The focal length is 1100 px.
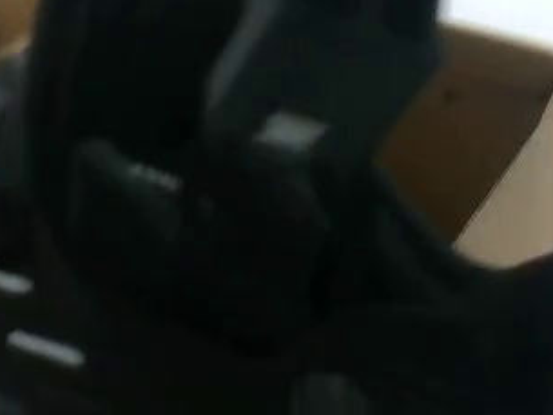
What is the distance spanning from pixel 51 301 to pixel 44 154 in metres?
0.028

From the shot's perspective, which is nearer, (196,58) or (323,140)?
(323,140)

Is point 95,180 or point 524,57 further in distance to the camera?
point 524,57

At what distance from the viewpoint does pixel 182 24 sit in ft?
0.608

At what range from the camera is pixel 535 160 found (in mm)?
408

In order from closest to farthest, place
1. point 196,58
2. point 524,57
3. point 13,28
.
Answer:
1. point 196,58
2. point 524,57
3. point 13,28

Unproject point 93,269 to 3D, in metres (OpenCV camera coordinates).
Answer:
(-0.035, 0.012, 0.206)

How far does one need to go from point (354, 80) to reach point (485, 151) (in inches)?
13.78

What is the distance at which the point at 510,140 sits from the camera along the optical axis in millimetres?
462

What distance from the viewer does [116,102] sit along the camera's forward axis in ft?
0.662

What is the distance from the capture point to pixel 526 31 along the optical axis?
64.4 cm

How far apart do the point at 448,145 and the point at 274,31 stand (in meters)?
0.362

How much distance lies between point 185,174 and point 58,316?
0.037 metres

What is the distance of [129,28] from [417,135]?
0.318 meters

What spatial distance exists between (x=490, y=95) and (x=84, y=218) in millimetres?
277

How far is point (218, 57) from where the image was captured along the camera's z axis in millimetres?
189

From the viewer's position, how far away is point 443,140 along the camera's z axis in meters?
0.487

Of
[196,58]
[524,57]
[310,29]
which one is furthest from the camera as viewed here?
[524,57]

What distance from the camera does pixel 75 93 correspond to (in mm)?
202

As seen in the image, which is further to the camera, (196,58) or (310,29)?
(196,58)

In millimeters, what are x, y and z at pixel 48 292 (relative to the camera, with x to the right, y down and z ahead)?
(-44, 17, 210)

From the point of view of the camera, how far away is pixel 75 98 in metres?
0.203

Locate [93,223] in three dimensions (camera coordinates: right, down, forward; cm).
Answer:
(-3.5, 0.3, 20.8)
